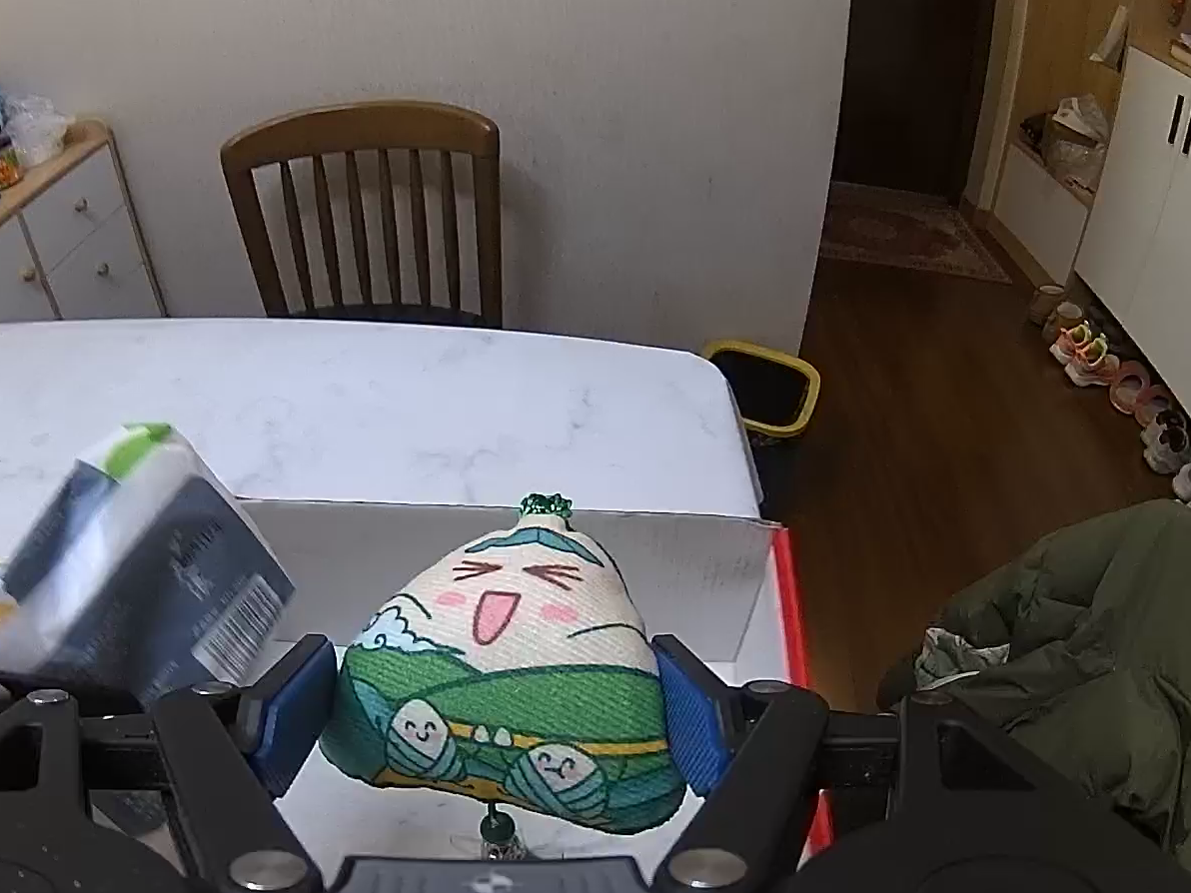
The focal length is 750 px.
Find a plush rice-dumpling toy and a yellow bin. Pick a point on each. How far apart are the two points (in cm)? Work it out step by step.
Plush rice-dumpling toy: pixel (513, 655), depth ≈ 12.4 cm
Yellow bin: pixel (767, 396), depth ≈ 129.1 cm
Offset in the image plane ≈ 53.0 cm
Depth offset = 129.1 − 12.4 = 116.7 cm
Distance = √(offset in the image plane² + depth offset²) = √(53.0² + 116.7²) = 128.2 cm
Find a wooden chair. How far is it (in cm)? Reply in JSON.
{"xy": [368, 216], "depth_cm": 118.1}
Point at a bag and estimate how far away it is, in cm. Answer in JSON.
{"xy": [148, 595], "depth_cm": 16.8}
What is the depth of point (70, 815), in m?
0.06
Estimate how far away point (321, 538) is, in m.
0.34
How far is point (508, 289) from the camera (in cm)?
133.6
